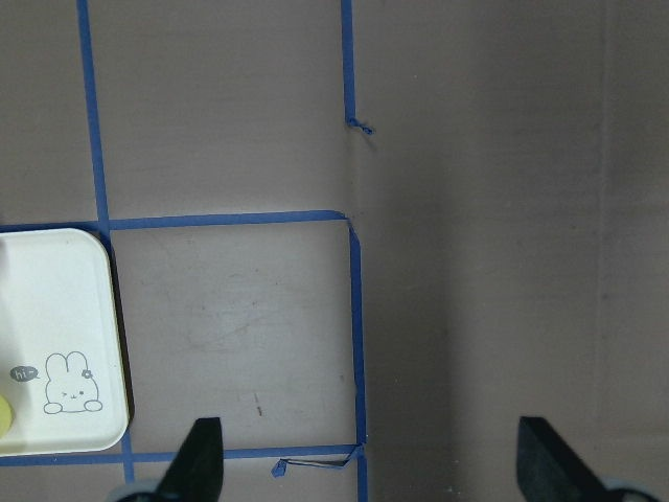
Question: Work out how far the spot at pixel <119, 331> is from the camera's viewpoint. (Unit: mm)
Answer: About 478 millimeters.

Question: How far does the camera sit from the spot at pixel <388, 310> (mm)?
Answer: Looks like 477 millimeters.

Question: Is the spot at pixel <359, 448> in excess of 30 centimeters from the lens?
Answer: Yes

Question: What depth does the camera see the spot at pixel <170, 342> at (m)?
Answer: Roughly 0.481 meters.

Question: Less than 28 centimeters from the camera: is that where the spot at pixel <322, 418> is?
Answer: No

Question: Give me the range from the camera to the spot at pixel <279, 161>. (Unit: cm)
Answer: The camera is 45.8 centimeters from the spot at pixel <279, 161>.

